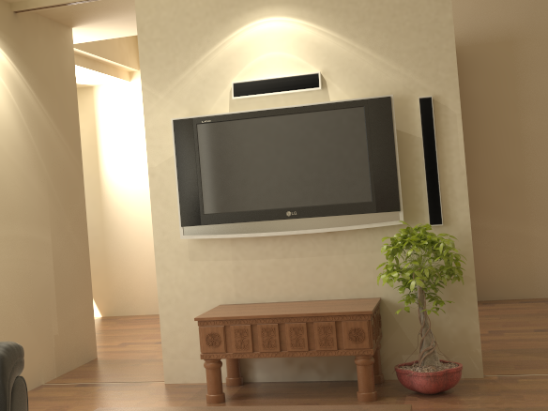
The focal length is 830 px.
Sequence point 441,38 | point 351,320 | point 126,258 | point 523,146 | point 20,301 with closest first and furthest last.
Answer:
point 351,320 → point 441,38 → point 20,301 → point 523,146 → point 126,258

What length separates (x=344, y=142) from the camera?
16.3ft

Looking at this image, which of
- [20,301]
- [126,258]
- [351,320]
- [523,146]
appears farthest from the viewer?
[126,258]

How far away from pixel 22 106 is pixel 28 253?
101 cm

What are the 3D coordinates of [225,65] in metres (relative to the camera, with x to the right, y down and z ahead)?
(-0.30, -0.88, 5.22)

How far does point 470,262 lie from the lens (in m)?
4.94

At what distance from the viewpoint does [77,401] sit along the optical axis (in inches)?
199

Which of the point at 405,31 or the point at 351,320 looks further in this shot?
the point at 405,31

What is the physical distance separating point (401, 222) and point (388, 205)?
13cm

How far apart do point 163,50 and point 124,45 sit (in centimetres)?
328

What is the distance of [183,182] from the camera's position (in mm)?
5178

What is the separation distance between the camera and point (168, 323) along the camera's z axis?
5.34m

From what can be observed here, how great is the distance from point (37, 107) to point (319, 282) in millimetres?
2372

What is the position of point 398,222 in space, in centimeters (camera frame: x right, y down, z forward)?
(72, 10, 492)

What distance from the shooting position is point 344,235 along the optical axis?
200 inches

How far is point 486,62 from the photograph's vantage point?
802cm

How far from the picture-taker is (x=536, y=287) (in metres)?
7.99

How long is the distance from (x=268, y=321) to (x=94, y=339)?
90.0 inches

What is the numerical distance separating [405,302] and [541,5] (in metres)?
4.41

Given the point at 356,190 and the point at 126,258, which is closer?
the point at 356,190

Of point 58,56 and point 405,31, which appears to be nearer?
point 405,31

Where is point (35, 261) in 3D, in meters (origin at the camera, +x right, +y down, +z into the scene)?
(-1.63, 0.38, 5.62)

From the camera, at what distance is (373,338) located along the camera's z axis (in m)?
4.58
